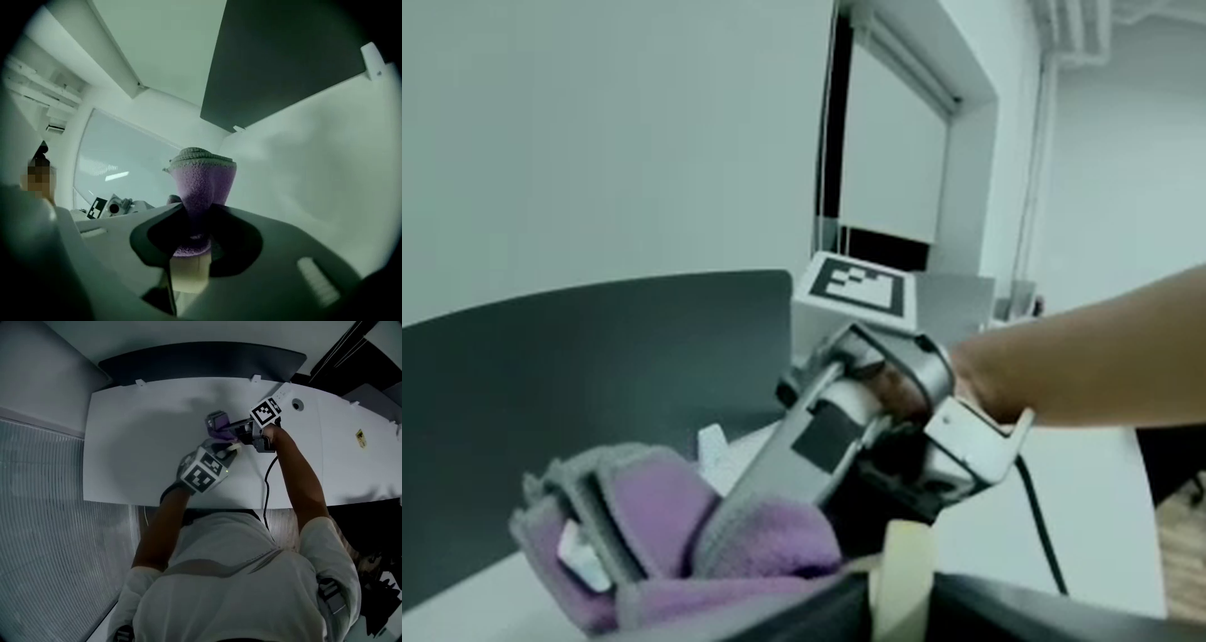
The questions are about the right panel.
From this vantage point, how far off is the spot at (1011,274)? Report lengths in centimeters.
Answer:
212.8 cm
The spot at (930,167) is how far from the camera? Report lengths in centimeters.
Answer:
131.3 cm
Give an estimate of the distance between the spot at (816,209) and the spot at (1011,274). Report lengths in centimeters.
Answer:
190.9 cm
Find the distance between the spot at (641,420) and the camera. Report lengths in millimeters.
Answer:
381 mm
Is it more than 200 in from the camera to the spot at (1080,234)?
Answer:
nope
